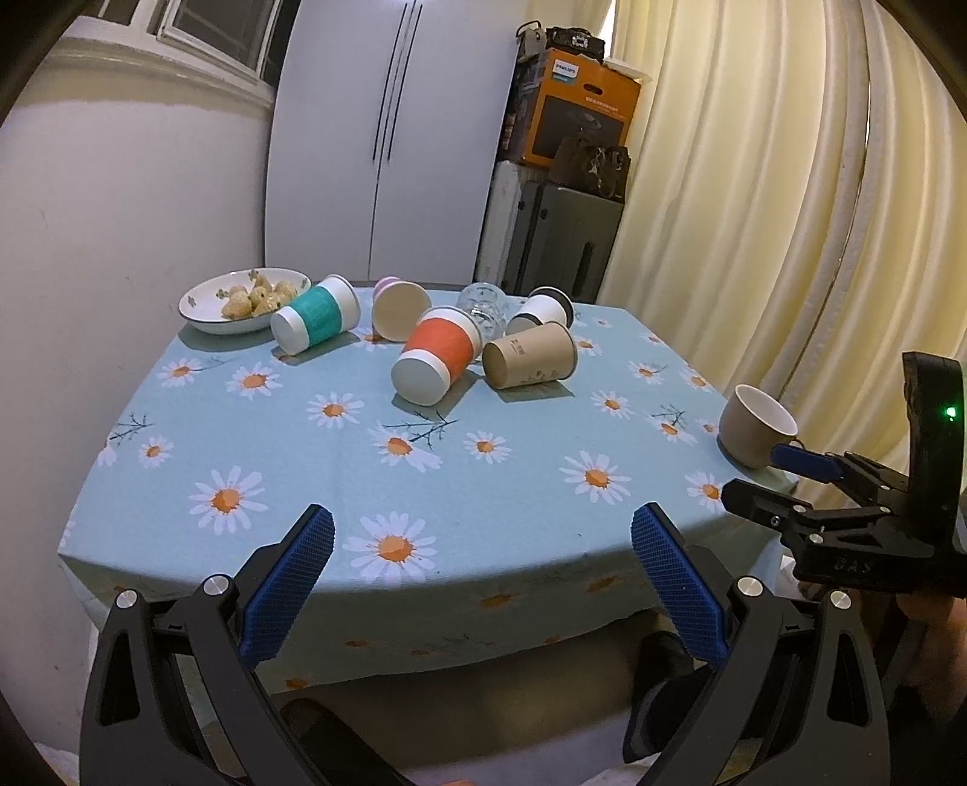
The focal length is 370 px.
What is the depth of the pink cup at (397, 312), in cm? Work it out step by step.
True size ≈ 7.7 cm
Opposite edges: (389, 341), (407, 281)
Size in pixels = √((407 - 389)² + (341 - 281)²) = 63 px
Depth = focal length × true size / size in pixels = 370 × 7.7 / 63 = 45.2 cm
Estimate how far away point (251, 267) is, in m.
1.303
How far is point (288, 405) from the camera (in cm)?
32.0
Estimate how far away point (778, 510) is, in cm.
13.4
